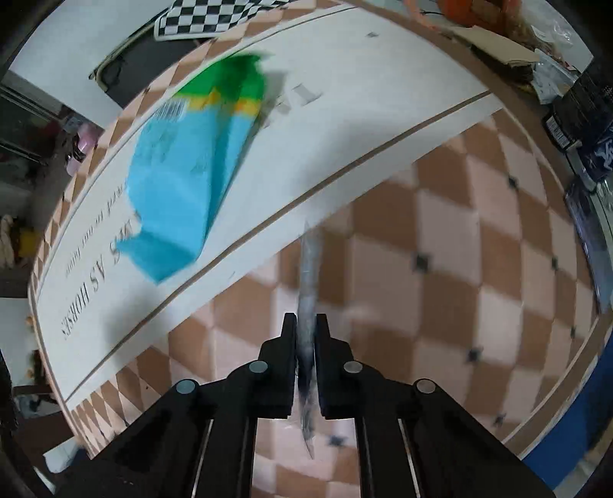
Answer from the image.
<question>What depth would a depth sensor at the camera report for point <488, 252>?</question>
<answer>137 millimeters</answer>
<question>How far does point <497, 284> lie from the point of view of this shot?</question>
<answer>134 millimeters</answer>
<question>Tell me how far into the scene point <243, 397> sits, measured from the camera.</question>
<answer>62 millimeters</answer>
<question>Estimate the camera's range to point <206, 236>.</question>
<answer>174 millimeters</answer>
